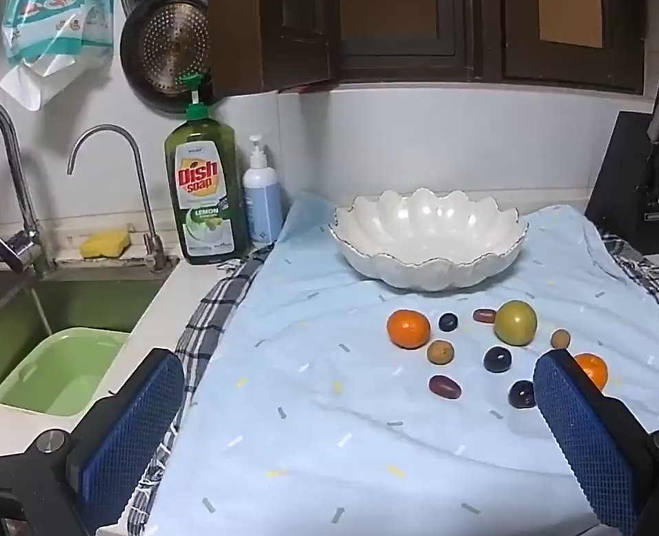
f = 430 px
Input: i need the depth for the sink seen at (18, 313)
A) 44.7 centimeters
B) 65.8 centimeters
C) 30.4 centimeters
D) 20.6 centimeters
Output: B
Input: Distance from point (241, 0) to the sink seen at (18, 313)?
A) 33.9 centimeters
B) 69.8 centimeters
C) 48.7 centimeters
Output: B
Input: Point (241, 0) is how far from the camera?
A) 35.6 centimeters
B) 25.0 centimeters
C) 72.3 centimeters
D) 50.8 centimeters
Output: A
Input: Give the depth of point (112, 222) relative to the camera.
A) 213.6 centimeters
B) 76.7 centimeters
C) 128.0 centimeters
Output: B
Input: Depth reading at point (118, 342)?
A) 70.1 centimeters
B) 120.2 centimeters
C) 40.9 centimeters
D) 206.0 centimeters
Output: A
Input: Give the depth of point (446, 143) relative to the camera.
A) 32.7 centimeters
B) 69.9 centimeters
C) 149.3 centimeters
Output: B
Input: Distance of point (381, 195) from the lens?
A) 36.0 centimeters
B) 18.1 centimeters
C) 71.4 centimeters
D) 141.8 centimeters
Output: C
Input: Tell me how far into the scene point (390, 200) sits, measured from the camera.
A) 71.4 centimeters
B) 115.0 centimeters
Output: A
